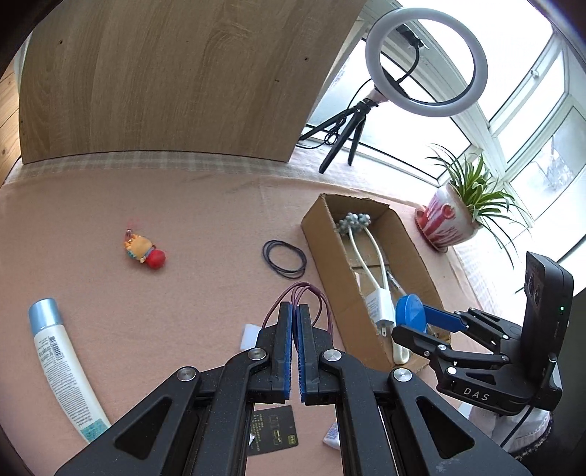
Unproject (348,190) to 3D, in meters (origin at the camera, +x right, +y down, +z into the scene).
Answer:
(0.117, -0.102, 0.467)

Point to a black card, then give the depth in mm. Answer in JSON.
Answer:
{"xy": [272, 429], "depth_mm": 162}

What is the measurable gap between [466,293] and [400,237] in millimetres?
368

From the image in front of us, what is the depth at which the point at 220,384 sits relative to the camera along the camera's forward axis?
56 millimetres

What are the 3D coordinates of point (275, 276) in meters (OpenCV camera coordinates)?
(-0.021, 0.046, 0.273)

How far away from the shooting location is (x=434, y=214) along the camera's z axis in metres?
0.496

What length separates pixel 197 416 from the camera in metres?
0.050

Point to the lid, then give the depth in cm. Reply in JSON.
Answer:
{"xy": [410, 315], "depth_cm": 17.8}

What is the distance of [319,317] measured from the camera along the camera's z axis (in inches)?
10.41

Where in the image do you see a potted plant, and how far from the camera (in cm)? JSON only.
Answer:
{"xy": [451, 219], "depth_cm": 44.8}

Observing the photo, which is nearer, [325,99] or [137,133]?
[137,133]

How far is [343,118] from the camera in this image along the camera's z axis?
43.6 cm

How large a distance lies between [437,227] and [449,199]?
8.2 centimetres

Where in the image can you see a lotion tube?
[60,363]

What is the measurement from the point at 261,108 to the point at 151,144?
7.56 inches

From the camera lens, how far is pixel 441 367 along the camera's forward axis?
115 mm

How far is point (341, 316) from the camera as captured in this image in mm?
259

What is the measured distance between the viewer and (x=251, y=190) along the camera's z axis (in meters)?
0.341

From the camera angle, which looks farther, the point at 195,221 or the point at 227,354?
the point at 195,221

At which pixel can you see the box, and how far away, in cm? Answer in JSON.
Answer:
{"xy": [322, 234], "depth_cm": 29.4}

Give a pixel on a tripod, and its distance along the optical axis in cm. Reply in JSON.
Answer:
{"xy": [350, 128], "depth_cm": 43.0}

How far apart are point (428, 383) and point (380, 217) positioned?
0.311m
